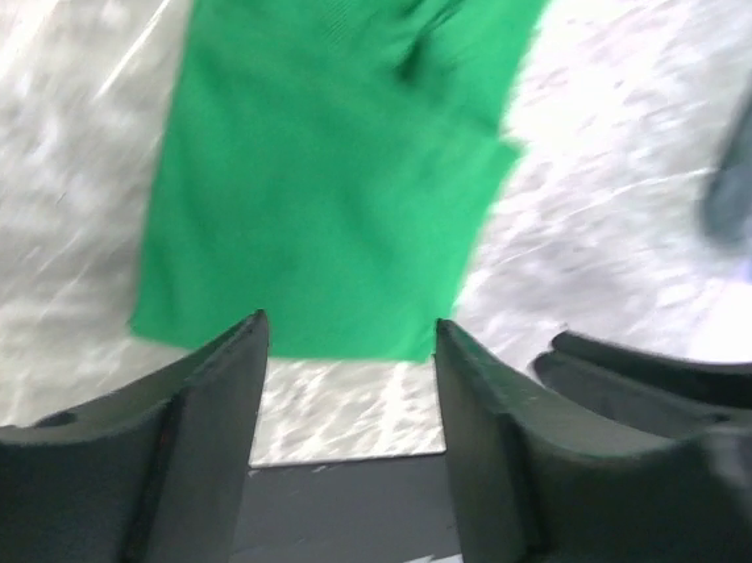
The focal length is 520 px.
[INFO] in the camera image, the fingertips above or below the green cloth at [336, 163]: below
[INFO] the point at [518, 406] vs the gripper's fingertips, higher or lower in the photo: lower
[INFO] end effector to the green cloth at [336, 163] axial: 11 centimetres
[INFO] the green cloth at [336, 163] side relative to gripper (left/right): left
